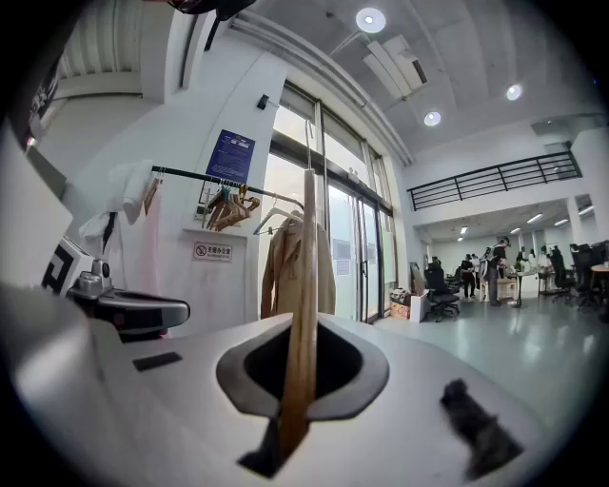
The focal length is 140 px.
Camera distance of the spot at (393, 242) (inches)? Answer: Somewhere near 129.8in.
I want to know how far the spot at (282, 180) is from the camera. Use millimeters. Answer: 1711mm.
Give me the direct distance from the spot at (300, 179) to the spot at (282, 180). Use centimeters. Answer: They're about 30.4cm apart.
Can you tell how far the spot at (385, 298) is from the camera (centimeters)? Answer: I'd estimate 272.5cm.
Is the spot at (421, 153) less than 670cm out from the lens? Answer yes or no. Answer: Yes.
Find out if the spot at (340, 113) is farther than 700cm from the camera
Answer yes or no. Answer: No.
